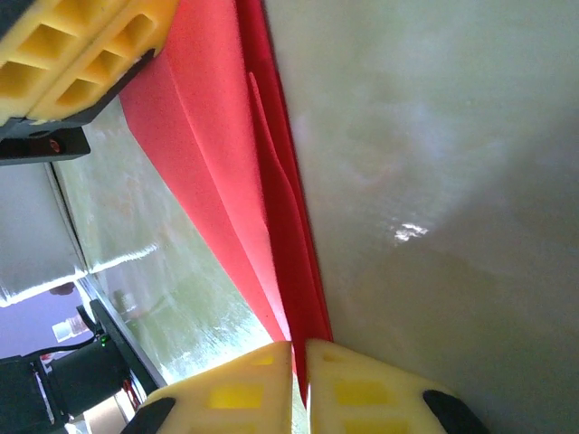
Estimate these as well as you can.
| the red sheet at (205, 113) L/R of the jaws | Left. |
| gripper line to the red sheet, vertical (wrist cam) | 0.058 m up. |
